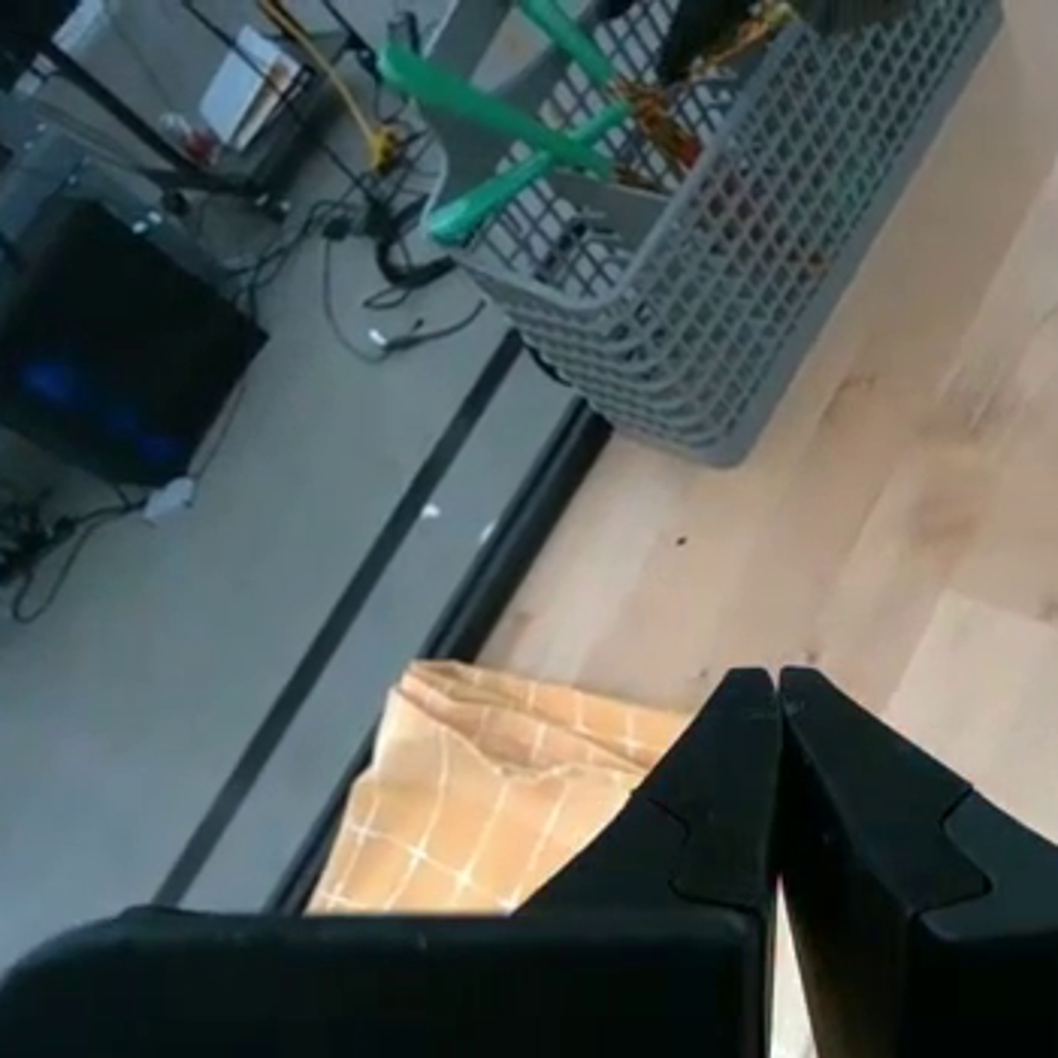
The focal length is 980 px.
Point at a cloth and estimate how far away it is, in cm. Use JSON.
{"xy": [518, 757], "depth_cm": 43.7}
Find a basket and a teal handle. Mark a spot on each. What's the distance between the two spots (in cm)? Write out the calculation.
Basket: pixel (663, 291), depth ≈ 39.7 cm
Teal handle: pixel (421, 80), depth ≈ 36.9 cm
Offset across the image ≈ 11.7 cm
Depth offset = 39.7 - 36.9 = 2.8 cm
Distance = sqrt(offset across the image^2 + depth offset^2) = sqrt(11.7^2 + 2.8^2) = 12.0 cm
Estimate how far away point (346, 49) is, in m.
2.624
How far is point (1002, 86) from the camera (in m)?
0.505
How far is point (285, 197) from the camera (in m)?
2.604
